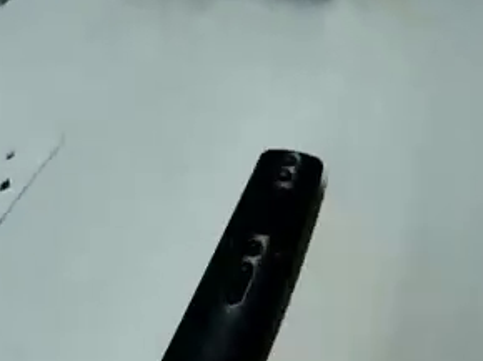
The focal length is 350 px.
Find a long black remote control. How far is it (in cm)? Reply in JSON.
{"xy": [215, 356], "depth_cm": 14.0}
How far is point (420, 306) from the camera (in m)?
0.152
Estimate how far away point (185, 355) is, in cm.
14.3
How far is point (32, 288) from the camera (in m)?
0.188
